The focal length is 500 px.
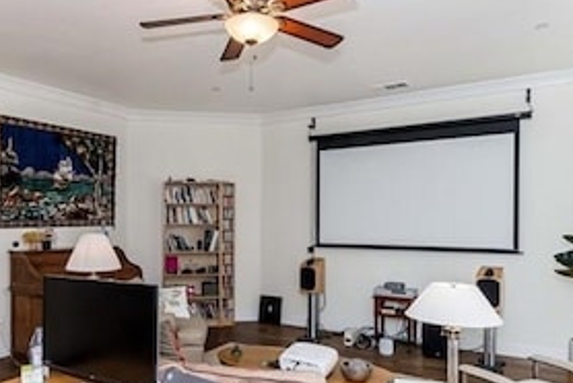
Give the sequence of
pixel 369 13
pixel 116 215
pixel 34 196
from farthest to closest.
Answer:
pixel 116 215
pixel 34 196
pixel 369 13

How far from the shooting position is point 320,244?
6226 mm

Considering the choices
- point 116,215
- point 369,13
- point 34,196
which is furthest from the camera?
point 116,215

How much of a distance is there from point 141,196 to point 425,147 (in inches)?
138

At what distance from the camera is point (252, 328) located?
611 cm

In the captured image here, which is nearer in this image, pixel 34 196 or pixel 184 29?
pixel 184 29

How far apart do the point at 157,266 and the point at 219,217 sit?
41.5 inches

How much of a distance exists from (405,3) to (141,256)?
441 cm

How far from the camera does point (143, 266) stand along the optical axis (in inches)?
247

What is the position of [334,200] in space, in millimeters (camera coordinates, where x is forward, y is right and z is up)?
(6151, 527, -142)

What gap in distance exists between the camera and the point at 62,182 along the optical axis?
524 cm

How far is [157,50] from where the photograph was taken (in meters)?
4.11

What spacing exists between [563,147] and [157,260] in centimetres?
467

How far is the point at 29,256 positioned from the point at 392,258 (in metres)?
3.93

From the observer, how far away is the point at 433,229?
221 inches

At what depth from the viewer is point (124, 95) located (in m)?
5.47

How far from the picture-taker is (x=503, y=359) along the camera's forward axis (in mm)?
5128

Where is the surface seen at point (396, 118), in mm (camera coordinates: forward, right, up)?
(5897, 1181, 796)

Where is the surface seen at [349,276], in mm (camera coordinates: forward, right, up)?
(6048, 699, -1057)

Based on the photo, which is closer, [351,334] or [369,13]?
[369,13]

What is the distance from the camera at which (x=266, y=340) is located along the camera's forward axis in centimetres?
554

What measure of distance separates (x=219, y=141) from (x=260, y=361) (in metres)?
3.70

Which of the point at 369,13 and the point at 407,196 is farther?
the point at 407,196
